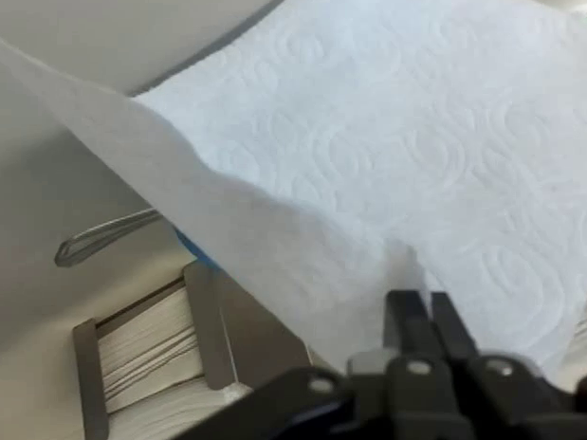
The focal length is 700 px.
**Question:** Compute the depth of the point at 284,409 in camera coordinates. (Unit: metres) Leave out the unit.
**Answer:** 0.112

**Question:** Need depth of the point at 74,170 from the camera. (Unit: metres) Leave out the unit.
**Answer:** 0.437

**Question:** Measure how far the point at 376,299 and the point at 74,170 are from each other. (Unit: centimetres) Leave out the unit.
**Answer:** 31.2

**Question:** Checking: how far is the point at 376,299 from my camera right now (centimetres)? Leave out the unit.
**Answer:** 17.2

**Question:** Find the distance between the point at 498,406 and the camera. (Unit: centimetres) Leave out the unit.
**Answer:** 11.3

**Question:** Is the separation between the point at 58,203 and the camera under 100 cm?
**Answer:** yep

